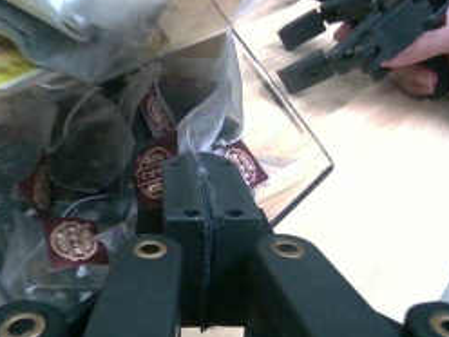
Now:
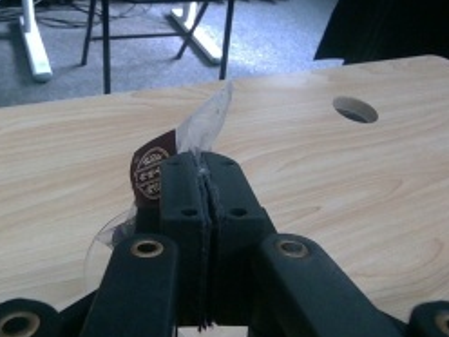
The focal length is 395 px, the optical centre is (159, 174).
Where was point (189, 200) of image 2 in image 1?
on the gripper
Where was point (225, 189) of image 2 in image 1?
on the gripper
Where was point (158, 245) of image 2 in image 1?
on the gripper
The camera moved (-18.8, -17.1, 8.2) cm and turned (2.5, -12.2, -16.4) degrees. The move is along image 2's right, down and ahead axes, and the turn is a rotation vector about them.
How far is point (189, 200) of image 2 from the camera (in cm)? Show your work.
In image 1: it moves with the camera, so can't triangulate
Estimated depth ≈ 8.8 cm
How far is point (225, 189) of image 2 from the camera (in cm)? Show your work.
In image 1: it moves with the camera, so can't triangulate
Estimated depth ≈ 9.2 cm
